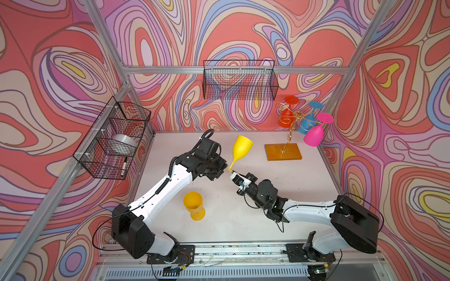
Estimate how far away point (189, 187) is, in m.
0.949
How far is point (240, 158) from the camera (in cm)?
80.1
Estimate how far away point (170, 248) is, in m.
0.630
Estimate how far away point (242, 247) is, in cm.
77.6
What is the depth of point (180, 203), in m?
0.730
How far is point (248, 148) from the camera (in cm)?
79.5
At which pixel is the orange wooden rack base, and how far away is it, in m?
(284, 151), 1.106 m
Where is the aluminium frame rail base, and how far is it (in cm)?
(253, 261), 73.9 cm
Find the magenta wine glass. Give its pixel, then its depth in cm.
(310, 139), 93.5 cm
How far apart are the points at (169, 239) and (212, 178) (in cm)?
26.7
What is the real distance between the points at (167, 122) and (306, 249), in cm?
107.5
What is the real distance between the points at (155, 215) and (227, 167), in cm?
39.9
